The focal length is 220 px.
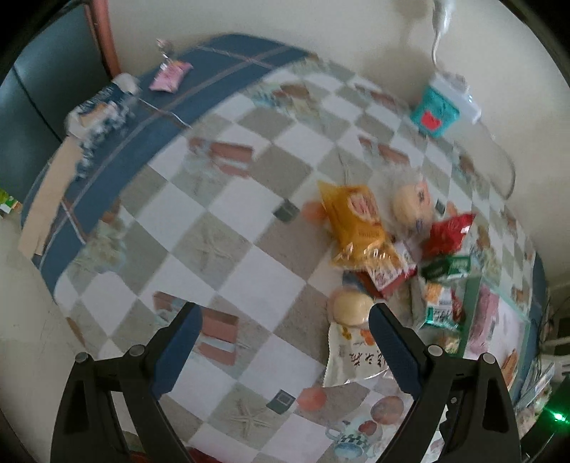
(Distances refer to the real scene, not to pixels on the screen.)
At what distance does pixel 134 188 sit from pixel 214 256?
0.476 ft

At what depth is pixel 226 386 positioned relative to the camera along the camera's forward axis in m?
0.176

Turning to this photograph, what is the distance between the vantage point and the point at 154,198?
223mm

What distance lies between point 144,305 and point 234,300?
0.098 m

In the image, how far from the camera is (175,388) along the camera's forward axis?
0.166 metres

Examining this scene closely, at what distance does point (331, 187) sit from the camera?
0.223 metres

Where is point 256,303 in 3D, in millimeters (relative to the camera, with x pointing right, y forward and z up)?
(-27, 207, -57)

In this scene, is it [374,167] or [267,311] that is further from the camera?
[374,167]

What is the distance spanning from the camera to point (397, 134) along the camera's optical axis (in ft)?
1.026

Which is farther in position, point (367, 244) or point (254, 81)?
point (254, 81)

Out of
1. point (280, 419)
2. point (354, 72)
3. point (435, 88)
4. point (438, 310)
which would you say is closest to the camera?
point (280, 419)

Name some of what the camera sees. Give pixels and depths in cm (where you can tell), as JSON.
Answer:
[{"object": "yellow bag", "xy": [356, 224], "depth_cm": 18.1}, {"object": "crumpled wrapper", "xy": [96, 110]}, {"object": "white packet", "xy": [352, 356], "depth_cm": 18.6}, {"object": "small pink packet", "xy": [169, 72], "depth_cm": 25.7}]

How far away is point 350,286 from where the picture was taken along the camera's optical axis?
0.736ft

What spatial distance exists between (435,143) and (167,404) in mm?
593

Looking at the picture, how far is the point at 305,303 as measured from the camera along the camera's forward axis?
0.213 m

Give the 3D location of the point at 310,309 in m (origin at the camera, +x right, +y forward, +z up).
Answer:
(0.026, 0.212, -0.065)

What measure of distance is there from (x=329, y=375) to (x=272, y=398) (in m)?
0.061

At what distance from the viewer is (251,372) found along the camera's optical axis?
0.185 meters
